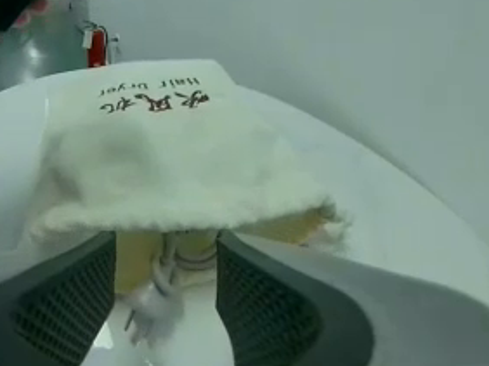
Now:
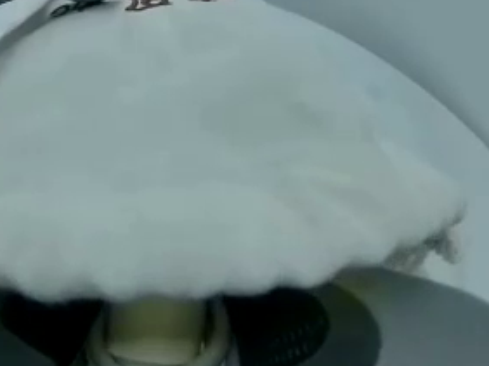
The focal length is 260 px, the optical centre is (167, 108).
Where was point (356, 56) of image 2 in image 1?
[303, 121]
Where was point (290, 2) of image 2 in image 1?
[253, 78]
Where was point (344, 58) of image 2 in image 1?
[294, 124]
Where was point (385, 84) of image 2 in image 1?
[324, 140]
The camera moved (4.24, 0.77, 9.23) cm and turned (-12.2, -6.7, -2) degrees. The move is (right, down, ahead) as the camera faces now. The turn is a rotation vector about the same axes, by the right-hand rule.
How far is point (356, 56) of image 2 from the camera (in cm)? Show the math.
Same point in image 1: (303, 121)
Lens distortion: too large to triangulate
Estimated depth ≈ 23.6 cm
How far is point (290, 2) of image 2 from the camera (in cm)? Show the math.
Same point in image 1: (253, 78)
Lens distortion: too large to triangulate
Estimated depth ≈ 37.8 cm
